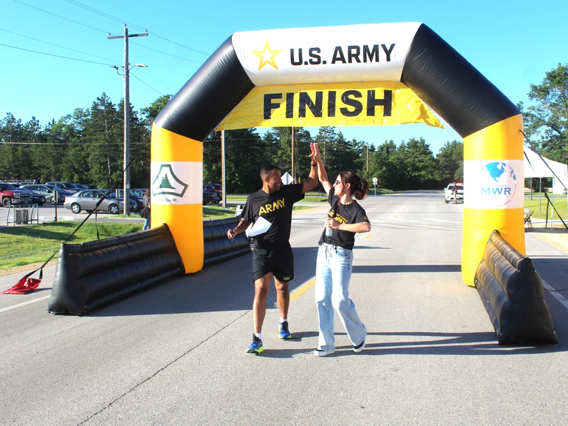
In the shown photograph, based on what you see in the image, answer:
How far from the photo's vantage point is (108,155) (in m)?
64.6

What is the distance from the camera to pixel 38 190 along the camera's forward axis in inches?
1519

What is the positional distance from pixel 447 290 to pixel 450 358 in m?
3.29

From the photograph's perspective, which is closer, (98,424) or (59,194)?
(98,424)

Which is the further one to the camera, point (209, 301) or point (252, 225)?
point (209, 301)

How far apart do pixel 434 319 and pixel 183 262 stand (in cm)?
487

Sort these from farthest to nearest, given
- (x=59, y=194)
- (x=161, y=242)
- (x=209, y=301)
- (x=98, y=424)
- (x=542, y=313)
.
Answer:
(x=59, y=194), (x=161, y=242), (x=209, y=301), (x=542, y=313), (x=98, y=424)

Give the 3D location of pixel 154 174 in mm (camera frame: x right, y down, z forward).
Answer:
(-2453, -737, 9354)

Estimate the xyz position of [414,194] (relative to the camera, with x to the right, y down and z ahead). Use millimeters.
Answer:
(18624, -2635, 70056)

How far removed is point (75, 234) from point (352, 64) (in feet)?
45.0

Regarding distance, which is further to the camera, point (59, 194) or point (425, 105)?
point (59, 194)

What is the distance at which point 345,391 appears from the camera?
4075mm

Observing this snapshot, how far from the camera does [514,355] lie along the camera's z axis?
4948 millimetres

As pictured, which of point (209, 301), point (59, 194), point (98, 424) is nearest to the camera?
point (98, 424)

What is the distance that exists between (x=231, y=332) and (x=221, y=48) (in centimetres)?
520

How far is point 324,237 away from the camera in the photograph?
4.95 meters

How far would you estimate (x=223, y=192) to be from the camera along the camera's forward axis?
35.1m

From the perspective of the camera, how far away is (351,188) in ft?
16.2

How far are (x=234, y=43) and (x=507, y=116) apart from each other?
4640 millimetres

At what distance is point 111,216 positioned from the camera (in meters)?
26.7

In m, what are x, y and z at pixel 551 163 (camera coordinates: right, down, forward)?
(9.16, -1.71, 16.87)

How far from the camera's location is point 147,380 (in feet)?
14.2

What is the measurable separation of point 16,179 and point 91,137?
18361 mm
